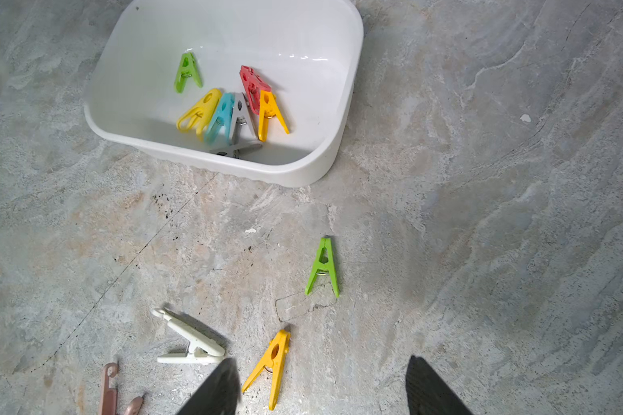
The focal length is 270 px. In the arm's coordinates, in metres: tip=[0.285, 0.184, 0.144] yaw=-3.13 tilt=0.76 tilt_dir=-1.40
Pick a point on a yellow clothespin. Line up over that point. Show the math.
Yellow clothespin: pixel (274, 357)
Where the gripper would land: (342, 333)
Gap right in the picture ≈ -0.057 m
Gap up in the picture ≈ -0.018 m
Picture right, in the arm's axes = (cos(yaw), sin(yaw)) = (cos(-3.13), sin(-3.13)) = (-1.000, -0.012)
Picture up, in the arm's axes = (-sin(yaw), cos(yaw)) = (0.012, -1.000)
Move = gap right · picture right + gap up · picture up = -0.057 · (-1.000, -0.012) + (-0.018) · (0.012, -1.000) = (0.057, 0.019) m
Goal = tip + move = (0.285, 0.184) + (0.057, 0.019) = (0.342, 0.203) m
Length of the move = √(0.057² + 0.019²) = 0.060 m
Lined up before moving (within 0.02 m)? 0.060 ≥ 0.02, so no
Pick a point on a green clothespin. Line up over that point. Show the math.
Green clothespin: pixel (324, 257)
Where the gripper would land: (342, 333)
Gap right in the picture ≈ -0.015 m
Gap up in the picture ≈ 0.060 m
Picture right, in the arm's axes = (cos(yaw), sin(yaw)) = (cos(-3.13), sin(-3.13)) = (-1.000, -0.012)
Picture up, in the arm's axes = (-sin(yaw), cos(yaw)) = (0.012, -1.000)
Move = gap right · picture right + gap up · picture up = -0.015 · (-1.000, -0.012) + 0.060 · (0.012, -1.000) = (0.016, -0.060) m
Goal = tip + move = (0.285, 0.184) + (0.016, -0.060) = (0.301, 0.124) m
Length of the move = √(0.016² + (-0.060)²) = 0.062 m
Lined up before moving (within 0.02 m)? 0.062 ≥ 0.02, so no
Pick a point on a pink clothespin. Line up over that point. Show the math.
Pink clothespin: pixel (255, 85)
Where the gripper would land: (342, 333)
Gap right in the picture ≈ -0.086 m
Gap up in the picture ≈ 0.228 m
Picture right, in the arm's axes = (cos(yaw), sin(yaw)) = (cos(-3.13), sin(-3.13)) = (-1.000, -0.012)
Picture up, in the arm's axes = (-sin(yaw), cos(yaw)) = (0.012, -1.000)
Move = gap right · picture right + gap up · picture up = -0.086 · (-1.000, -0.012) + 0.228 · (0.012, -1.000) = (0.089, -0.227) m
Goal = tip + move = (0.285, 0.184) + (0.089, -0.227) = (0.374, -0.043) m
Length of the move = √(0.089² + (-0.227)²) = 0.244 m
Lined up before moving (within 0.02 m)? 0.244 ≥ 0.02, so no
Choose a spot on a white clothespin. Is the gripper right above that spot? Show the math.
White clothespin: pixel (204, 352)
Where the gripper would land: (342, 333)
Gap right in the picture ≈ -0.121 m
Gap up in the picture ≈ -0.017 m
Picture right, in the arm's axes = (cos(yaw), sin(yaw)) = (cos(-3.13), sin(-3.13)) = (-1.000, -0.012)
Picture up, in the arm's axes = (-sin(yaw), cos(yaw)) = (0.012, -1.000)
Move = gap right · picture right + gap up · picture up = -0.121 · (-1.000, -0.012) + (-0.017) · (0.012, -1.000) = (0.121, 0.018) m
Goal = tip + move = (0.285, 0.184) + (0.121, 0.018) = (0.406, 0.202) m
Length of the move = √(0.121² + 0.018²) = 0.122 m
Lined up (within 0.02 m)? 0.122 ≥ 0.02, so no
